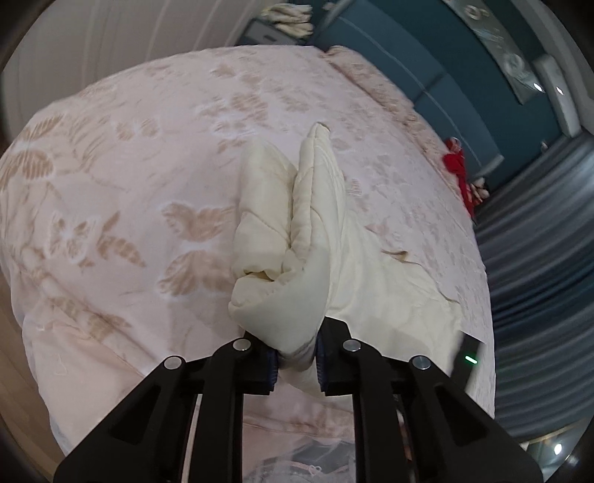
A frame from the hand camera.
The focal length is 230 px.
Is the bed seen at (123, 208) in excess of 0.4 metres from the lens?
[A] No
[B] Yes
A
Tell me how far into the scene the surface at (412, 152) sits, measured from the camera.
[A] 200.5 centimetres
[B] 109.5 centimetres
B
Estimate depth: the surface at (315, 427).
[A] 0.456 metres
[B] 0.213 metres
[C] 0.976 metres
B
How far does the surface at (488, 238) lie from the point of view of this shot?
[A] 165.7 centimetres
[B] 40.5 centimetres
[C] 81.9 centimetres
A
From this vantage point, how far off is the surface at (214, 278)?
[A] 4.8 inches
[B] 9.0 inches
B
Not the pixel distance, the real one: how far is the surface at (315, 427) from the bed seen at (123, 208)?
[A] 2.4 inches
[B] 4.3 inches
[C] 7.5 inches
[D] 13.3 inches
D
